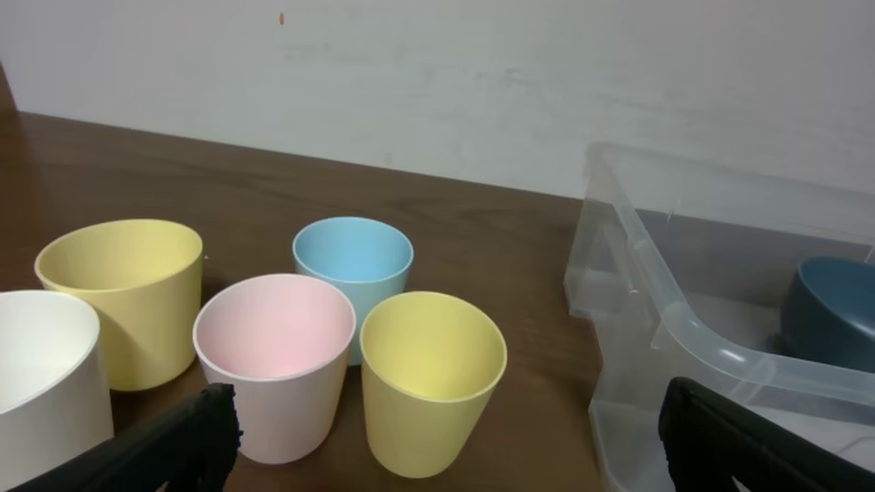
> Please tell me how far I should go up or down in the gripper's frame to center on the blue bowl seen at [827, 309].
down: 11.5 cm
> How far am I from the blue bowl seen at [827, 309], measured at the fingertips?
37.5 cm
